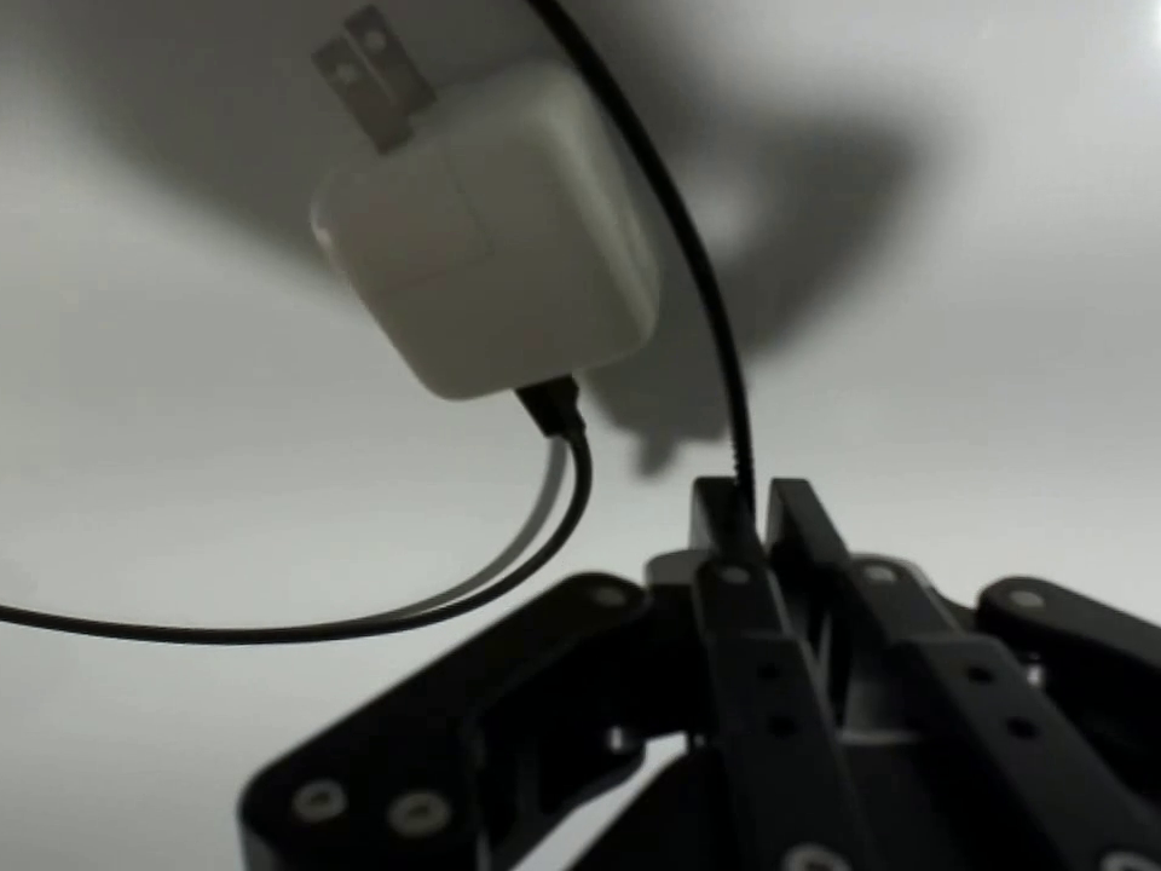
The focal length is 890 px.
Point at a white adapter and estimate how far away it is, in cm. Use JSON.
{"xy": [480, 231], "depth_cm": 13.7}
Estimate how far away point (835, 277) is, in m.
0.165
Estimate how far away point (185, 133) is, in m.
0.160
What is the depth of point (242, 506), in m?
0.228
